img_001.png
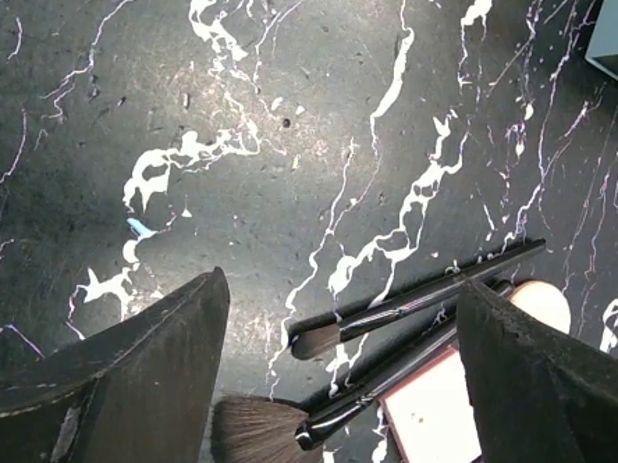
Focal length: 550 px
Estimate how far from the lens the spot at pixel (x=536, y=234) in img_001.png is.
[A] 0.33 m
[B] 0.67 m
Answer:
[A] 0.33 m
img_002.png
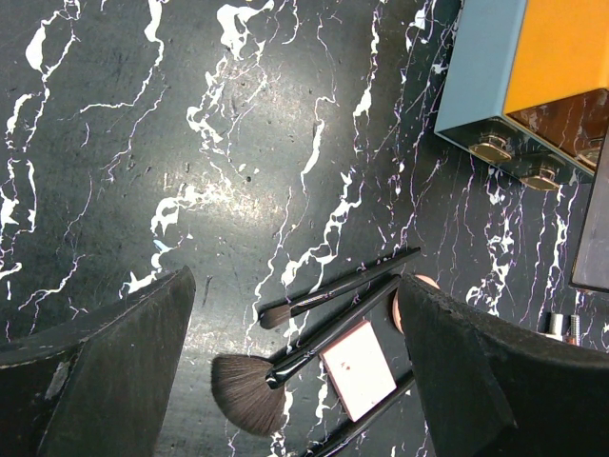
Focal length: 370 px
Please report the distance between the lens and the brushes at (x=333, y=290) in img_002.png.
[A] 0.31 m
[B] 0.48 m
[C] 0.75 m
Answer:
[A] 0.31 m
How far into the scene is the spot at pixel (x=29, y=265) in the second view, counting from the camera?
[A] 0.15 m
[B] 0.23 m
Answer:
[B] 0.23 m
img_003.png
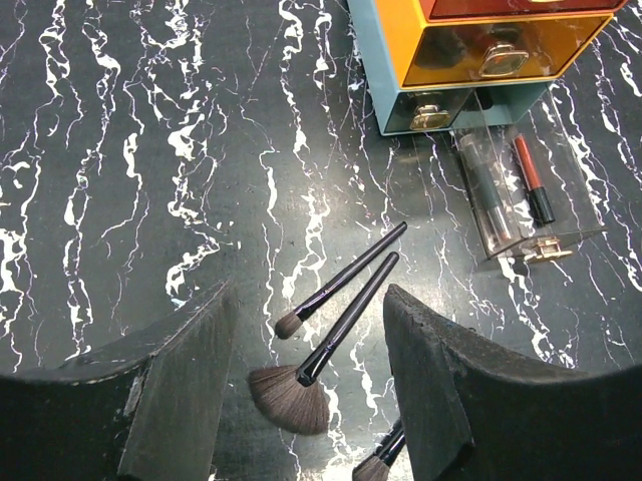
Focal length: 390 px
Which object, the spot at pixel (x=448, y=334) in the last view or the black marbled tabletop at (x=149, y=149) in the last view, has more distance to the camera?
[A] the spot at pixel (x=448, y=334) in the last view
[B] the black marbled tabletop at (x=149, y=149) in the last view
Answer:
[B] the black marbled tabletop at (x=149, y=149) in the last view
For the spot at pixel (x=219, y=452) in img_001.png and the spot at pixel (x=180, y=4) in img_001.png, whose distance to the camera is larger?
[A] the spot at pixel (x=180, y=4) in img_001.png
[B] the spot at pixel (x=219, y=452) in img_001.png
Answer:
[B] the spot at pixel (x=219, y=452) in img_001.png
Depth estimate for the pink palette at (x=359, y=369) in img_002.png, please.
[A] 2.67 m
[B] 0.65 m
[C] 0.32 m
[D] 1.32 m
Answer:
[C] 0.32 m
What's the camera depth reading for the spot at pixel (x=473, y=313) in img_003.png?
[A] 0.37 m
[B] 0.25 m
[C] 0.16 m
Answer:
[A] 0.37 m
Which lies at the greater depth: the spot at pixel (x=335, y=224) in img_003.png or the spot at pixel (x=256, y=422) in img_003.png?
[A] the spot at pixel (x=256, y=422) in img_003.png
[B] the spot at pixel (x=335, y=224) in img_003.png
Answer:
[B] the spot at pixel (x=335, y=224) in img_003.png
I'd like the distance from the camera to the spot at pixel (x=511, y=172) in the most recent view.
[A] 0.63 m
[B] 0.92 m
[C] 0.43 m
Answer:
[C] 0.43 m
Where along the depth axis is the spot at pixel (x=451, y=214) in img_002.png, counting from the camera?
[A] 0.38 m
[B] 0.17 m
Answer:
[A] 0.38 m
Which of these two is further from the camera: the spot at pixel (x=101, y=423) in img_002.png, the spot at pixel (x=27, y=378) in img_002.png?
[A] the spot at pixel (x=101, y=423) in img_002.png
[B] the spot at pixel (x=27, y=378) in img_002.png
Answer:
[A] the spot at pixel (x=101, y=423) in img_002.png
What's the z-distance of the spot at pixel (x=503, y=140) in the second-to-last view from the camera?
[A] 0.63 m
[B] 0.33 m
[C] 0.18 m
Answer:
[B] 0.33 m
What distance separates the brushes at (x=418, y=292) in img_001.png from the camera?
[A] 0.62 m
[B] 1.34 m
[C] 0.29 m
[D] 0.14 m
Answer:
[C] 0.29 m
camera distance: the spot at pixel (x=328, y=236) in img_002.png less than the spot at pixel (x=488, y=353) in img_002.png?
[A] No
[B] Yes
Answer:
[A] No
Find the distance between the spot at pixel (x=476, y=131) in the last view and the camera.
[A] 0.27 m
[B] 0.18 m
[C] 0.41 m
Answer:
[C] 0.41 m
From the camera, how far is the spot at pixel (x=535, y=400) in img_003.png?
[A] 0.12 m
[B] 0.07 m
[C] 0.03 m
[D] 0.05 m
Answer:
[D] 0.05 m
